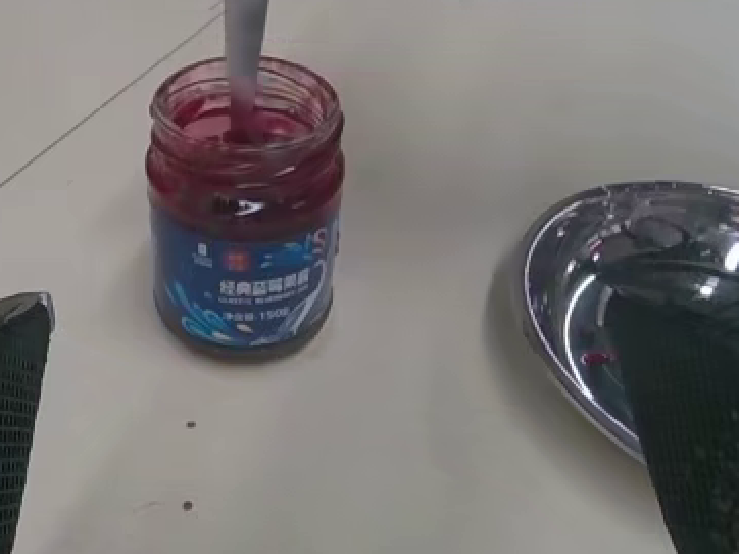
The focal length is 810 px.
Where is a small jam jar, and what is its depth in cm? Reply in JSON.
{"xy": [243, 203], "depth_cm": 21.3}
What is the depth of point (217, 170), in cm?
21.0
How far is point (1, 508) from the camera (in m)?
0.082
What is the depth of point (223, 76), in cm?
23.3
